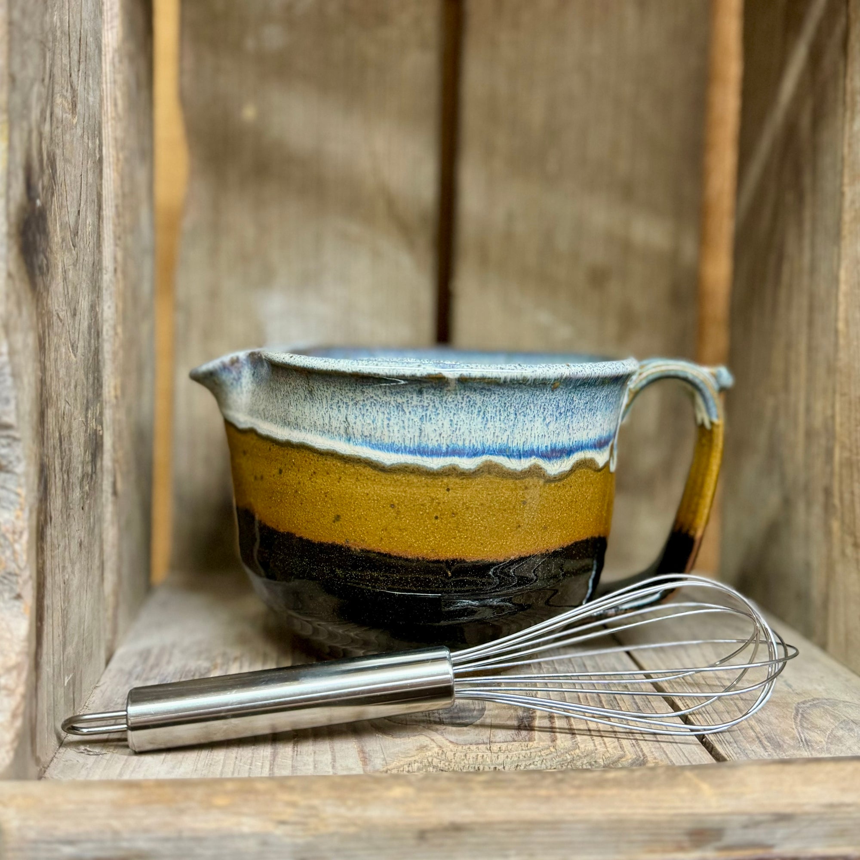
the stainless steel whisk handle at (278,699) width estimate (m): 0.016
the handmade pottery bowl camera distance (m): 0.373
larger object (the whisk wire loop at (637,679) vs the wire whisk at (568,682)): wire whisk
the whisk wire loop at (637,679) grip opening (m): 0.044
dist the wire whisk at (568,682) to the whisk wire loop at (637,679) (m): 0.026
the stainless steel whisk handle at (278,699) length estimate (m): 0.106
